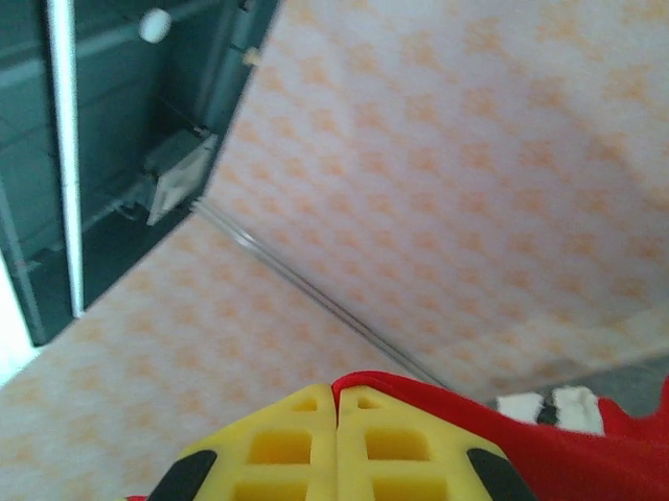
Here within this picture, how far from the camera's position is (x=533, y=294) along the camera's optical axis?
2.701 feet

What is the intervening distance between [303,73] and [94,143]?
3.542 m

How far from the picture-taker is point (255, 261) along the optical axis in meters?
1.067

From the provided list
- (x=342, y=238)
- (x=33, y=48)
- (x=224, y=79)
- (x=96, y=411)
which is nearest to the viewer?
(x=96, y=411)

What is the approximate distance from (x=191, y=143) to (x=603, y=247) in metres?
4.330

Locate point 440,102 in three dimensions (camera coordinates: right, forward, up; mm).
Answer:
(163, 653, 232)

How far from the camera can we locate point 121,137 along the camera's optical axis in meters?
3.831

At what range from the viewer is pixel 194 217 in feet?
3.425

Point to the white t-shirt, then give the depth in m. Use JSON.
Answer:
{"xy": [574, 401], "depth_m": 0.806}

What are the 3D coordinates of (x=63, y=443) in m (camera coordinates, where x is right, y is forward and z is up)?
(-0.483, 0.709, -0.344)

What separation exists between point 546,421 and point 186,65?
4118 millimetres

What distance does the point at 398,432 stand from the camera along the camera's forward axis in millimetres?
71

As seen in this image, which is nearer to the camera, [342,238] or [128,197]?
[342,238]

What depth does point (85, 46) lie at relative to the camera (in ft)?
7.706

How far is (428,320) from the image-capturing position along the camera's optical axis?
1.008 m

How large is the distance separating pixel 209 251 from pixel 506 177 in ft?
2.305

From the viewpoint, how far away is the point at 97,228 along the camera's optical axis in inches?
169.72

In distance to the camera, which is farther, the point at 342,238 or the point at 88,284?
the point at 88,284
